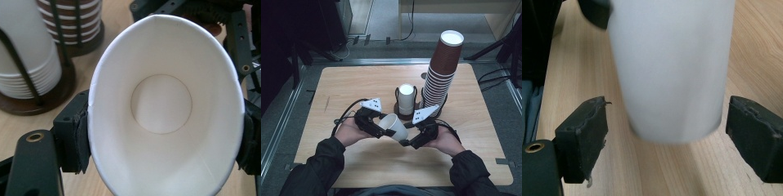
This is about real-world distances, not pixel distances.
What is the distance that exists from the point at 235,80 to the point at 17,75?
0.183 metres

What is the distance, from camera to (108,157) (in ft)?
0.268

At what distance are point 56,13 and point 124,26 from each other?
16.1cm

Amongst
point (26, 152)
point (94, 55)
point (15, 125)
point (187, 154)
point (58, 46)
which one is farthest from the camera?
point (94, 55)

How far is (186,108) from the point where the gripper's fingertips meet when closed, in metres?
0.030

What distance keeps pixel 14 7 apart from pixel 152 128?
0.449ft

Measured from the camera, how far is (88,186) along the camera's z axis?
0.187 meters

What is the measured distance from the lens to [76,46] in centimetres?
25.9

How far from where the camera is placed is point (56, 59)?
20.8 cm

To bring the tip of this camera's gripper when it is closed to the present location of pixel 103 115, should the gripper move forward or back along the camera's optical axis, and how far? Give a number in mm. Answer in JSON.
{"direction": "back", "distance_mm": 24}

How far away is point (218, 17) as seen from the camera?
145 mm

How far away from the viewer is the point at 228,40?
14.3 cm

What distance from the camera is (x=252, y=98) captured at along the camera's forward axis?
0.997ft

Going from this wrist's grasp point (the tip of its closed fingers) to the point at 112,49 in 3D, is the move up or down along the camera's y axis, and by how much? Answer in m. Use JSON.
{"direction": "up", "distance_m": 0.023}

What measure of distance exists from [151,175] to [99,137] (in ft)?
0.107

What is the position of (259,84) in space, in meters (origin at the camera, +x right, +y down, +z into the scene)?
(0.264, -0.028, 0.348)

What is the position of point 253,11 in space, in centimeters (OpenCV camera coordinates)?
(10.2, -7.2, 14.2)

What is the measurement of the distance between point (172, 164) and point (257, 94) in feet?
1.024

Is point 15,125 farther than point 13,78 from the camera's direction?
Yes

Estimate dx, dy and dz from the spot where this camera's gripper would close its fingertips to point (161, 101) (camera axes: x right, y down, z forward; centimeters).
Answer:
(0.9, 0.1, 2.1)

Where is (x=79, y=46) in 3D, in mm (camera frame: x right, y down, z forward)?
(-73, -75, 259)

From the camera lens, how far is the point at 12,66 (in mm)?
165

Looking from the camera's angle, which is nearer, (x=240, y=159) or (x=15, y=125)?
(x=240, y=159)

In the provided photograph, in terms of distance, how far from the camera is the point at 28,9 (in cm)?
14.5

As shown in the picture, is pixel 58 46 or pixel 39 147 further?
pixel 58 46

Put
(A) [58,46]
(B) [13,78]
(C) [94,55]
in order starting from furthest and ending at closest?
1. (C) [94,55]
2. (A) [58,46]
3. (B) [13,78]
